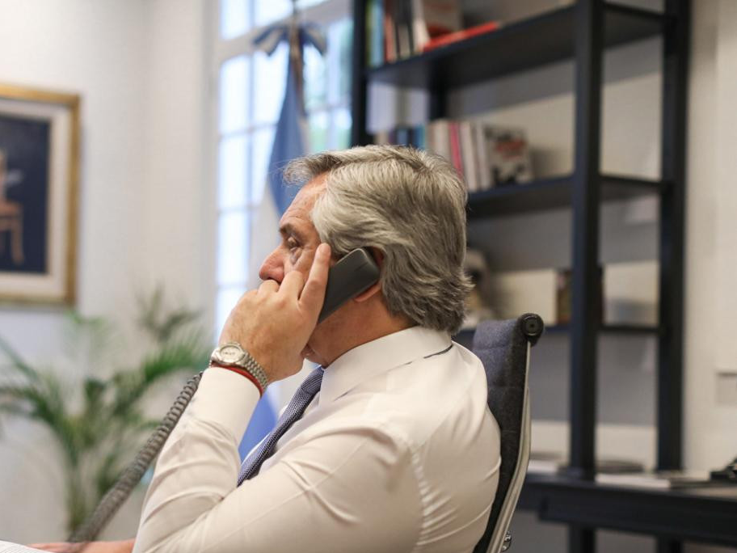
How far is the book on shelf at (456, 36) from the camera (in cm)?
331.6
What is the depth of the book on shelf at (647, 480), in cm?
259.6
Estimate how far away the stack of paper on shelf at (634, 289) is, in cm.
303.1
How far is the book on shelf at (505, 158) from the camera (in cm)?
325.4
